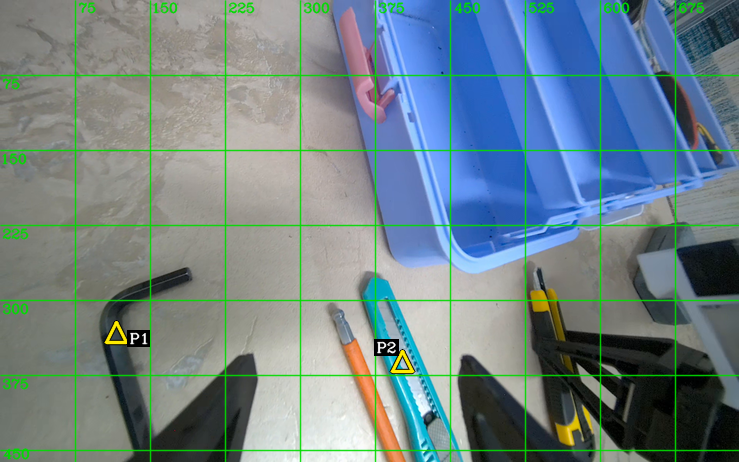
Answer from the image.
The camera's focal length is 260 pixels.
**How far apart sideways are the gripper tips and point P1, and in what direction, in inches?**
Left 5 inches.

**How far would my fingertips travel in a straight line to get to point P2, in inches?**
4 inches.

